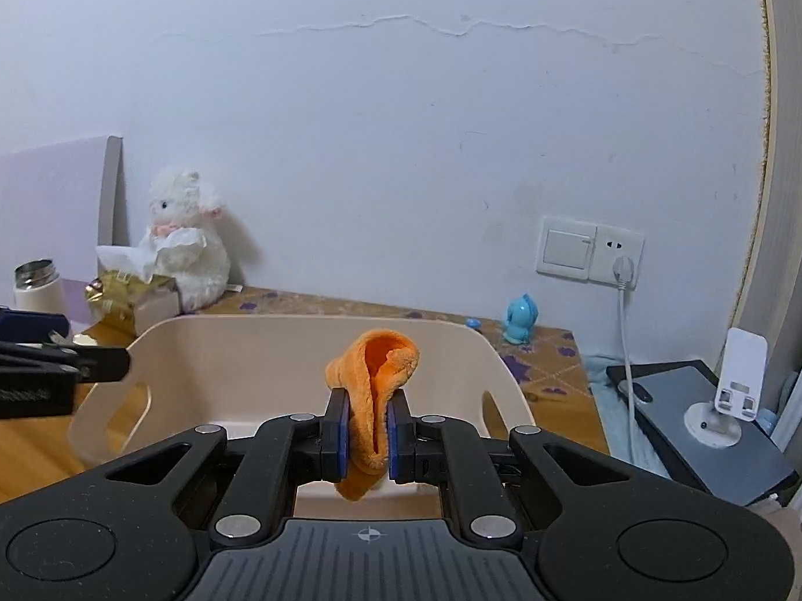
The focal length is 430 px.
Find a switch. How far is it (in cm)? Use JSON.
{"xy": [566, 245], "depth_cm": 60.7}
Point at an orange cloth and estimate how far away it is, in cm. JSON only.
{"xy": [382, 360], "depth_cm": 14.7}
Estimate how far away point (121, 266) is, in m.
0.586
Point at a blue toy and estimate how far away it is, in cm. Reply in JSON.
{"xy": [520, 313], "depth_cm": 58.3}
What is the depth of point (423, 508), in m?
0.202
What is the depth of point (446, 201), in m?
0.631
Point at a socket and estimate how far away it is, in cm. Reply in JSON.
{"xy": [614, 242], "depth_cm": 58.6}
